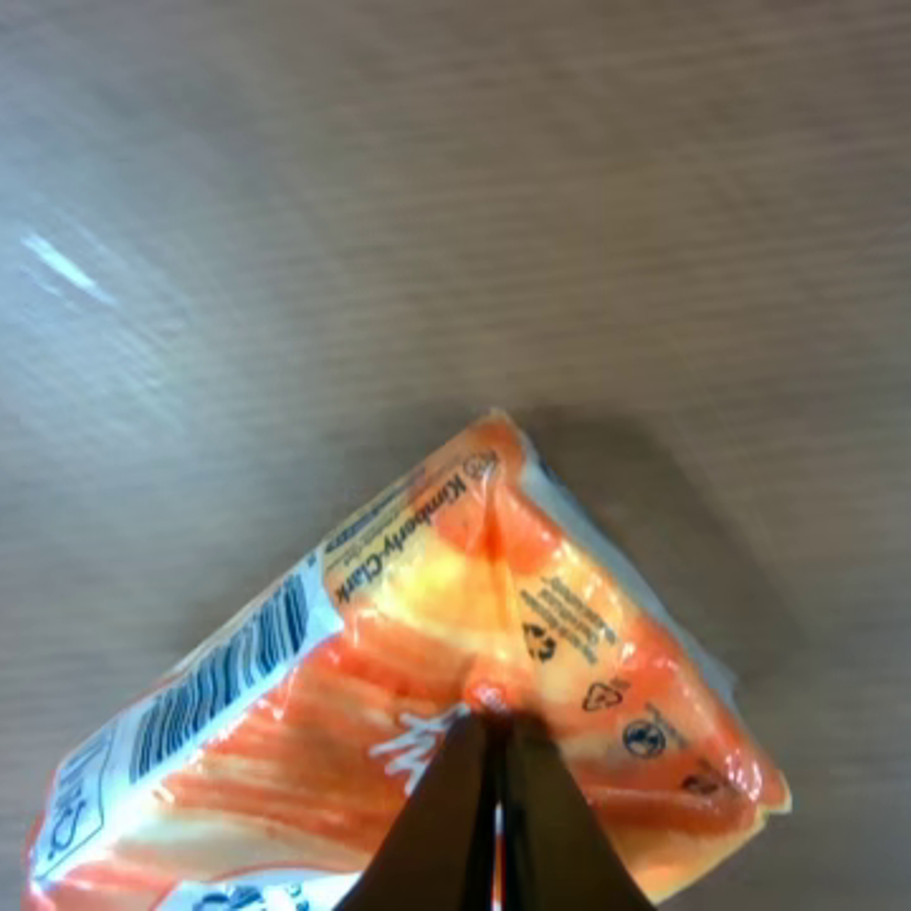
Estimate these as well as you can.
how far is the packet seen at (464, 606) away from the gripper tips I'd put it at 2.2 centimetres.
